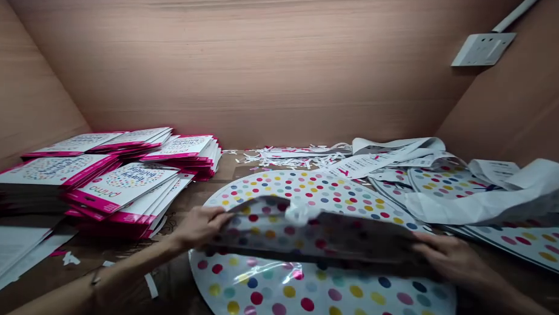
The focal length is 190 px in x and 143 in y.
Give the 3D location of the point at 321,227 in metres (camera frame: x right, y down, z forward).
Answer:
(0.065, 0.149, 0.327)

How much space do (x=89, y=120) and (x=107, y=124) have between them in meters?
0.05

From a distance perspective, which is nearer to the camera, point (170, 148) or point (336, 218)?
point (336, 218)

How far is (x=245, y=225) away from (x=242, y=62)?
0.56 m

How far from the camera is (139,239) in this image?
32.8 cm

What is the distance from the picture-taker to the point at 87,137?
46.5 cm

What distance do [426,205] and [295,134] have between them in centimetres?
42.8

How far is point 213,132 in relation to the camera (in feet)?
2.08

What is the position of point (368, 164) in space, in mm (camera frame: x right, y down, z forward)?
(260, 26, 627)

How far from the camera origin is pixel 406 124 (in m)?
0.83

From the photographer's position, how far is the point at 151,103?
0.54 metres

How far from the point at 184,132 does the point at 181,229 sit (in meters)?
0.49

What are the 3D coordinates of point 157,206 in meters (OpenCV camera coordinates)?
(-0.245, 0.131, 0.351)

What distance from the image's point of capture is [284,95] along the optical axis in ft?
2.02

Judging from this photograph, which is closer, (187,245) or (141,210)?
(187,245)

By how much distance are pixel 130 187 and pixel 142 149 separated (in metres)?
0.14

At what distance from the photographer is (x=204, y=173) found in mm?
502

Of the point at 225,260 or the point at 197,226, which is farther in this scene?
the point at 225,260

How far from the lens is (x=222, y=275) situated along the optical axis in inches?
11.40

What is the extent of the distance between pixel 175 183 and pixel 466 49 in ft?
2.76

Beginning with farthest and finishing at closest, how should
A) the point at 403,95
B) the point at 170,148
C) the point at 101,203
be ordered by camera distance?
the point at 403,95
the point at 170,148
the point at 101,203

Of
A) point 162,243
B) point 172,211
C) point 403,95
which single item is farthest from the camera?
point 403,95

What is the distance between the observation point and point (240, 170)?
1.857 feet
